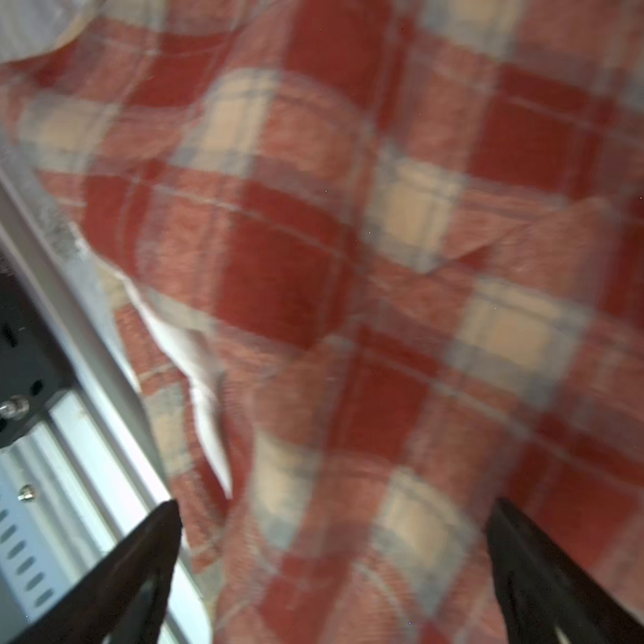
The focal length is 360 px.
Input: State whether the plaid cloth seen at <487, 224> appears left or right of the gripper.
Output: right
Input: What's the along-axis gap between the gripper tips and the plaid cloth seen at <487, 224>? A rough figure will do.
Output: 69 millimetres
